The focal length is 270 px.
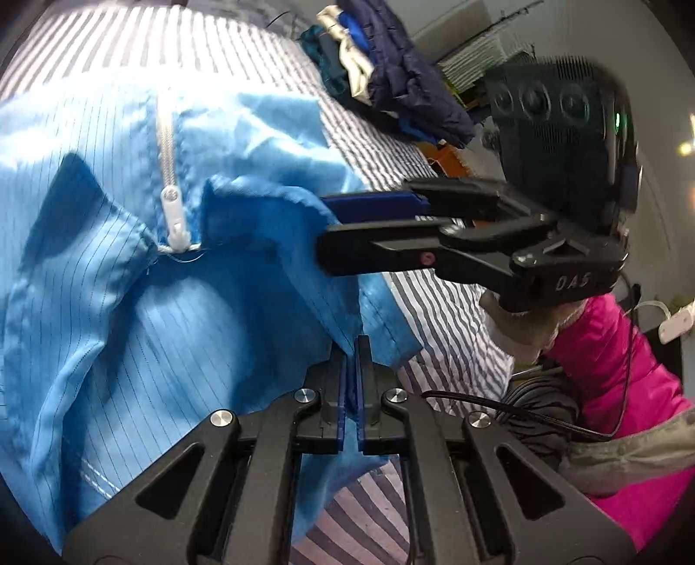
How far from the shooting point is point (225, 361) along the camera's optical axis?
11.7 centimetres

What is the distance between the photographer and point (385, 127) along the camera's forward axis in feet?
1.31

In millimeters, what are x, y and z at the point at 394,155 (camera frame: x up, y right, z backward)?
(200, 76, -406)

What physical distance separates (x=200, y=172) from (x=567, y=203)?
19.2cm

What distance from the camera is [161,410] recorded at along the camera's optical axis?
0.09 metres

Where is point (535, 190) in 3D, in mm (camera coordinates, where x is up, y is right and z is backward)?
(46, 99, -111)

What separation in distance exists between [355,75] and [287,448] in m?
0.44

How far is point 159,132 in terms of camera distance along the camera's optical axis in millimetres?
109

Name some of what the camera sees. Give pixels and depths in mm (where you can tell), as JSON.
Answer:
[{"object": "pink sleeve", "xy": [608, 348]}, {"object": "blue jacket", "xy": [130, 348], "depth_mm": 92}]

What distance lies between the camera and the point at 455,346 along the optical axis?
31.4 cm

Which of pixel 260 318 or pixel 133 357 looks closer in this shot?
pixel 133 357

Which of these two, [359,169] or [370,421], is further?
[359,169]

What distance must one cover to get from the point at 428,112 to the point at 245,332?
0.37 metres

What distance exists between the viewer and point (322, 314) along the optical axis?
119 millimetres

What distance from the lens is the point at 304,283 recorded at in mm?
118

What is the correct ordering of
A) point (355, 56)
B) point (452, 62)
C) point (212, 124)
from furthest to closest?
point (452, 62)
point (355, 56)
point (212, 124)

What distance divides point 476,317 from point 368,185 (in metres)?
0.26

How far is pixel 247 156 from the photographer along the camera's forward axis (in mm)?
145
